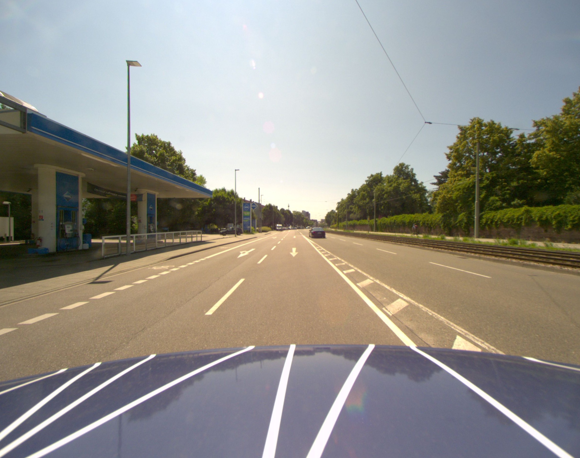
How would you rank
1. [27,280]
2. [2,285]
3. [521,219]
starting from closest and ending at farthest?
[2,285]
[27,280]
[521,219]

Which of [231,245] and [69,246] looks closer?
[69,246]

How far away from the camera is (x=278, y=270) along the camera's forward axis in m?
9.00

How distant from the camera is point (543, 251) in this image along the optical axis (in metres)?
14.3

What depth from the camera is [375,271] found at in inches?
331

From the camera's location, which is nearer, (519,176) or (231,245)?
(231,245)

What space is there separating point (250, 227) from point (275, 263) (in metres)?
42.5

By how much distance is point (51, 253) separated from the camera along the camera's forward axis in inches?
490

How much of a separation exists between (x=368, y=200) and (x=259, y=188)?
31366 millimetres

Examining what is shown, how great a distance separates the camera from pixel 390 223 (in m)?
47.7

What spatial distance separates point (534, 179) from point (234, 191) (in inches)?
2090

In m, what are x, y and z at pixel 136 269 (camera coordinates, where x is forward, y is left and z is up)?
(10.08, 6.54, -1.71)

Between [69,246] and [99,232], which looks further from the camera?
[99,232]

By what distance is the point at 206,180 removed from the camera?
213 ft

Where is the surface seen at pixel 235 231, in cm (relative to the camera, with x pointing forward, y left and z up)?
(4270, 976, -43)

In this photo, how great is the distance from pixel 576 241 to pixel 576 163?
11.5 m

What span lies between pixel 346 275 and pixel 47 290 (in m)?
8.86

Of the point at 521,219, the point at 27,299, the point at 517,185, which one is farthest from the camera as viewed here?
the point at 517,185

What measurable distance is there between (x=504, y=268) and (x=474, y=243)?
1339cm

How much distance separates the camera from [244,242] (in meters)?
26.7

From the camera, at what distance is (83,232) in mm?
14534

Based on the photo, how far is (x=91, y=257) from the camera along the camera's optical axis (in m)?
12.5

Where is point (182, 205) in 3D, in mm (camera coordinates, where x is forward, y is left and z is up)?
(37850, 17268, 3753)
